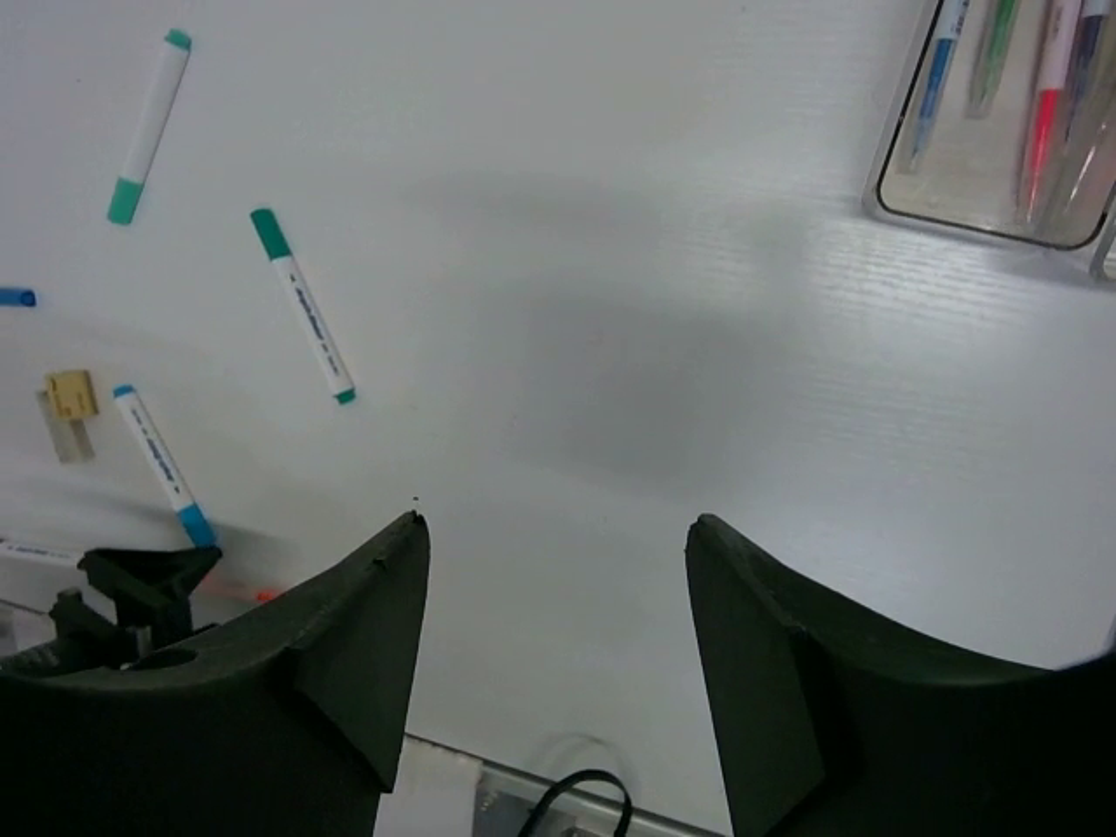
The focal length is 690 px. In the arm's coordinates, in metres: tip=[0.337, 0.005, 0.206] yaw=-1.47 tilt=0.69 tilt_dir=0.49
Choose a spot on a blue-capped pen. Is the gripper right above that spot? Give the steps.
Blue-capped pen: at (925, 117)
Going straight down, the gripper lands at: (689, 375)
Gap right in the image ≈ 0.100 m
Gap up in the image ≈ 0.121 m
Image right, in the arm's axes = (cos(yaw), sin(yaw)) = (cos(-1.47), sin(-1.47)) = (0.101, -0.995)
Image up, in the arm's axes = (-sin(yaw), cos(yaw)) = (0.995, 0.101)
Move = gap right × image right + gap up × image up = 0.100 × (0.101, -0.995) + 0.121 × (0.995, 0.101) = (0.130, -0.087) m
New position = tip + move = (0.337, 0.005) + (0.130, -0.087) = (0.467, -0.082) m
Distance to move = √(0.130² + (-0.087)²) = 0.156 m
Lined up (within 0.02 m)? 0.156 ≥ 0.02, so no
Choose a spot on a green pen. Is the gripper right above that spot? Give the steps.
Green pen: at (989, 86)
Going straight down, the gripper lands at: (689, 375)
Gap right in the image ≈ 0.124 m
Gap up in the image ≈ 0.131 m
Image right, in the arm's axes = (cos(yaw), sin(yaw)) = (cos(-1.47), sin(-1.47)) = (0.101, -0.995)
Image up, in the arm's axes = (-sin(yaw), cos(yaw)) = (0.995, 0.101)
Move = gap right × image right + gap up × image up = 0.124 × (0.101, -0.995) + 0.131 × (0.995, 0.101) = (0.143, -0.110) m
New position = tip + move = (0.337, 0.005) + (0.143, -0.110) = (0.480, -0.105) m
Distance to move = √(0.143² + (-0.110)²) = 0.180 m
Lined up (within 0.02 m)? 0.180 ≥ 0.02, so no
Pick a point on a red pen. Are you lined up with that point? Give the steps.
Red pen: at (1055, 47)
Going straight down, the gripper lands at: (689, 375)
Gap right in the image ≈ 0.146 m
Gap up in the image ≈ 0.144 m
Image right, in the arm's axes = (cos(yaw), sin(yaw)) = (cos(-1.47), sin(-1.47)) = (0.101, -0.995)
Image up, in the arm's axes = (-sin(yaw), cos(yaw)) = (0.995, 0.101)
Move = gap right × image right + gap up × image up = 0.146 × (0.101, -0.995) + 0.144 × (0.995, 0.101) = (0.158, -0.131) m
New position = tip + move = (0.337, 0.005) + (0.158, -0.131) = (0.495, -0.126) m
Distance to move = √(0.158² + (-0.131)²) = 0.205 m
Lined up (within 0.02 m)? 0.205 ≥ 0.02, so no
